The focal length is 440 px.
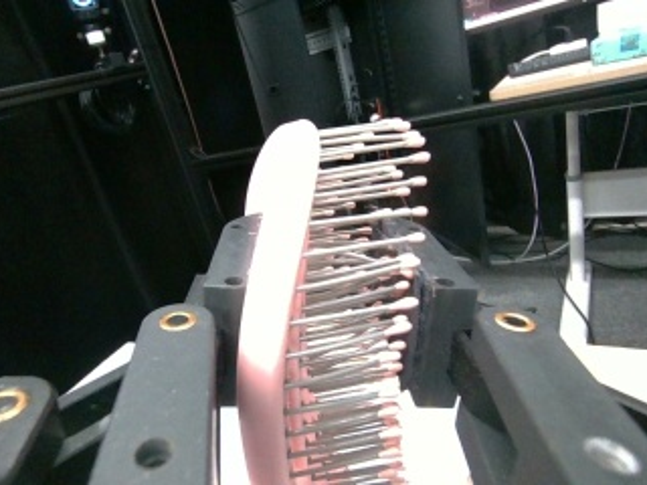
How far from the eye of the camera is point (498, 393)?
0.066 metres

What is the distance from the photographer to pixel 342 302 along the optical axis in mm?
90

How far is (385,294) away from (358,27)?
1.941 metres

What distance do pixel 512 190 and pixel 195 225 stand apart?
1.154m

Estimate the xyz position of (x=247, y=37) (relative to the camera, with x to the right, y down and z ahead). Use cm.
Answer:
(-24.3, -65.2, 137.4)

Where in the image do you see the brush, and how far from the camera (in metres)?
(280,304), 0.074 metres

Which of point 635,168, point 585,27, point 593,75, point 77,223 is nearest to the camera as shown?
point 593,75

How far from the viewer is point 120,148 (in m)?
1.243

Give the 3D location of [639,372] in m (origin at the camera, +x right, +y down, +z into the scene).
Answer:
(0.221, 0.092, 0.327)

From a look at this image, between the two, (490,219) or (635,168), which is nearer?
(635,168)

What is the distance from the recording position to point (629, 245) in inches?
67.75

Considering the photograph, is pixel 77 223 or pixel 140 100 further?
pixel 140 100

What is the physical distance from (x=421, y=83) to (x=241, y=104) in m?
0.668

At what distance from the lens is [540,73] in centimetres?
110.7

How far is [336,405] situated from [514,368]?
0.119 ft

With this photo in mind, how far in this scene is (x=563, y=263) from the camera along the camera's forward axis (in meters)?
1.656

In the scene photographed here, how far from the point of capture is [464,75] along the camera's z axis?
136.7cm

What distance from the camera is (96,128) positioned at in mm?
1174
